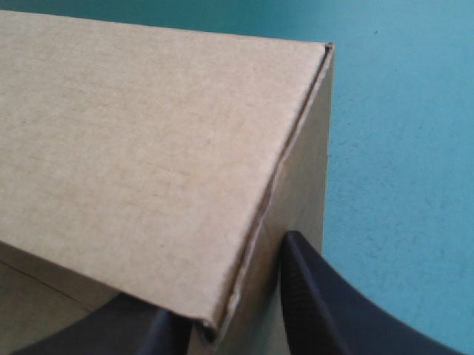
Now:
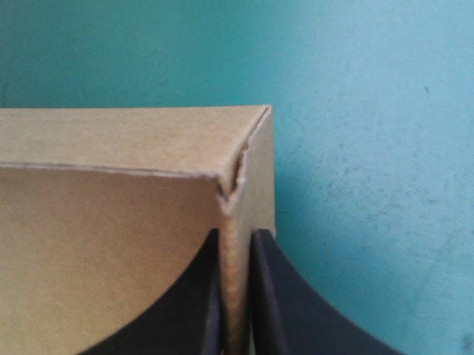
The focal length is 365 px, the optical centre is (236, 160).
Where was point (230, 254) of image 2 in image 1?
moved
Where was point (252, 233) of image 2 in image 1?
on the gripper
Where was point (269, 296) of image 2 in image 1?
on the gripper
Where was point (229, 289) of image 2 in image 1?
moved
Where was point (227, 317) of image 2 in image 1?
on the gripper
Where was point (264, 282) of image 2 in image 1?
on the gripper
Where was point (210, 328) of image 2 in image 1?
on the gripper
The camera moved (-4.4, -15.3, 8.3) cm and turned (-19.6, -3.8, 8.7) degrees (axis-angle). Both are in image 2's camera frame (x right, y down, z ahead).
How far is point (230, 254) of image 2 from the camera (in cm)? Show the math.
In image 1: it moved, so can't triangulate
Depth by eye ≈ 8.6 cm
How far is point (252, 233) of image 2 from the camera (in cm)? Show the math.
In image 1: it moves with the camera, so can't triangulate
Depth by eye ≈ 11.3 cm
